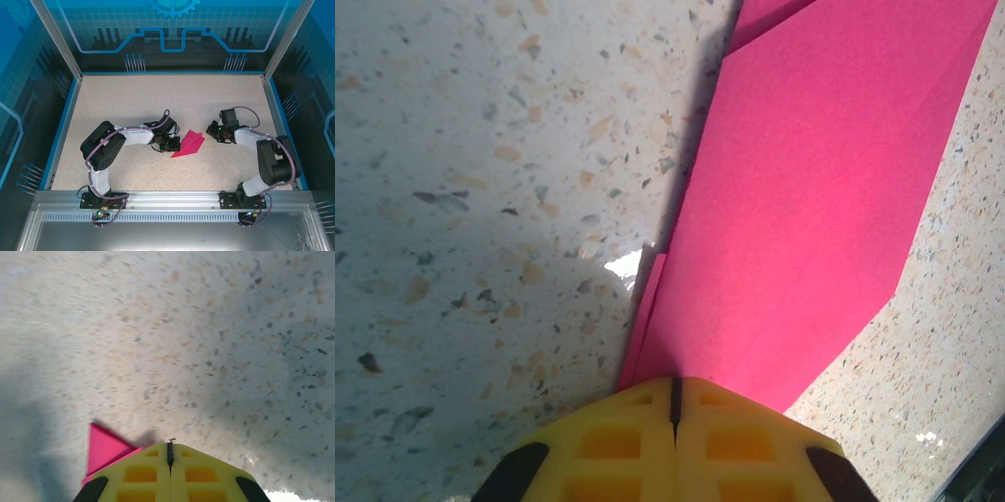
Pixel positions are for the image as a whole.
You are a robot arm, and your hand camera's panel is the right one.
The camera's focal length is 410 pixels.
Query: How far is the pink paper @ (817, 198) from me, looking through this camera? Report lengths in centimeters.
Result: 9.8 cm.
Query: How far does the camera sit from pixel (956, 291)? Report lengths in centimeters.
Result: 17.3 cm or so.
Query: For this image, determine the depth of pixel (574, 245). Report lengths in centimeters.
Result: Somewhere near 7.0 cm.
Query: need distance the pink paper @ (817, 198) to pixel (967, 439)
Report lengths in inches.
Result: About 9.9 in, straight-line.
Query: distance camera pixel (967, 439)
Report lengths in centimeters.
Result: The depth is 25.2 cm.
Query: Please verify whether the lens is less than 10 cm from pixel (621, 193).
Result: Yep
